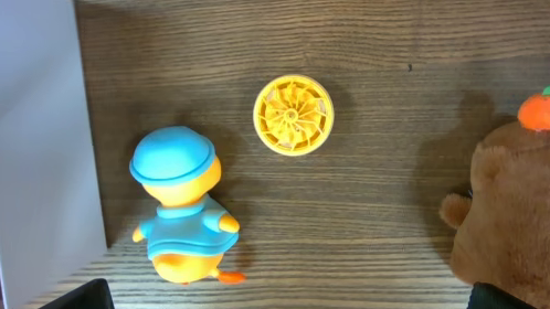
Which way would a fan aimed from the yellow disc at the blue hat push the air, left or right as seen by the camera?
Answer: Left.
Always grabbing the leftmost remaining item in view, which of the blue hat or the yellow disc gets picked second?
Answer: The yellow disc.
